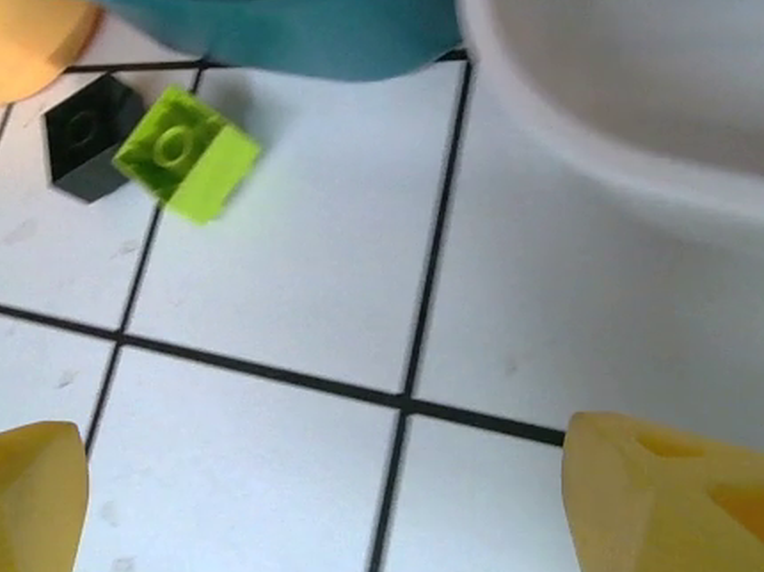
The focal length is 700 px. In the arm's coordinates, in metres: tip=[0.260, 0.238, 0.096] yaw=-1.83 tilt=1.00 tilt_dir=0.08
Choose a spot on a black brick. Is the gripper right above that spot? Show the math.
Black brick: pixel (95, 137)
Where the gripper would land: (490, 489)
Error right in the image ~ -0.111 m
Error up in the image ~ 0.111 m
Image right, in the arm's axes = (cos(yaw), sin(yaw)) = (cos(-1.83), sin(-1.83)) = (-0.256, -0.967)
Image up, in the arm's axes = (-sin(yaw), cos(yaw)) = (0.967, -0.256)
Move = error right * image right + error up * image up = -0.111 * (-0.256, -0.967) + 0.111 * (0.967, -0.256) = (0.136, 0.079) m
New position = tip + move = (0.260, 0.238) + (0.136, 0.079) = (0.396, 0.317) m
Distance to move = sqrt(0.136**2 + 0.079**2) = 0.157 m
Lined up (within 0.02 m)? 0.157 >= 0.02, so no
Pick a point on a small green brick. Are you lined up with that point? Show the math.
Small green brick: pixel (185, 153)
Where the gripper would land: (490, 489)
Error right in the image ~ -0.074 m
Error up in the image ~ 0.096 m
Image right, in the arm's axes = (cos(yaw), sin(yaw)) = (cos(-1.83), sin(-1.83)) = (-0.256, -0.967)
Image up, in the arm's axes = (-sin(yaw), cos(yaw)) = (0.967, -0.256)
Move = error right * image right + error up * image up = -0.074 * (-0.256, -0.967) + 0.096 * (0.967, -0.256) = (0.112, 0.047) m
New position = tip + move = (0.260, 0.238) + (0.112, 0.047) = (0.372, 0.285) m
Distance to move = sqrt(0.112**2 + 0.047**2) = 0.121 m
Lined up (within 0.02 m)? 0.121 >= 0.02, so no
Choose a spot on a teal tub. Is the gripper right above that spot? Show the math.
Teal tub: pixel (272, 13)
Where the gripper would land: (490, 489)
Error right in the image ~ -0.023 m
Error up in the image ~ 0.101 m
Image right, in the arm's axes = (cos(yaw), sin(yaw)) = (cos(-1.83), sin(-1.83)) = (-0.256, -0.967)
Image up, in the arm's axes = (-sin(yaw), cos(yaw)) = (0.967, -0.256)
Move = error right * image right + error up * image up = -0.023 * (-0.256, -0.967) + 0.101 * (0.967, -0.256) = (0.104, -0.004) m
New position = tip + move = (0.260, 0.238) + (0.104, -0.004) = (0.364, 0.234) m
Distance to move = sqrt(0.104**2 + (-0.004)**2) = 0.104 m
Lined up (within 0.02 m)? 0.104 >= 0.02, so no
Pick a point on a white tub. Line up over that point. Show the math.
White tub: pixel (626, 103)
Where the gripper would land: (490, 489)
Error right in the image ~ 0.046 m
Error up in the image ~ 0.087 m
Image right, in the arm's axes = (cos(yaw), sin(yaw)) = (cos(-1.83), sin(-1.83)) = (-0.256, -0.967)
Image up, in the arm's axes = (-sin(yaw), cos(yaw)) = (0.967, -0.256)
Move = error right * image right + error up * image up = 0.046 * (-0.256, -0.967) + 0.087 * (0.967, -0.256) = (0.072, -0.067) m
New position = tip + move = (0.260, 0.238) + (0.072, -0.067) = (0.332, 0.171) m
Distance to move = sqrt(0.072**2 + (-0.067)**2) = 0.098 m
Lined up to begin with (within 0.02 m)? 0.098 >= 0.02, so no
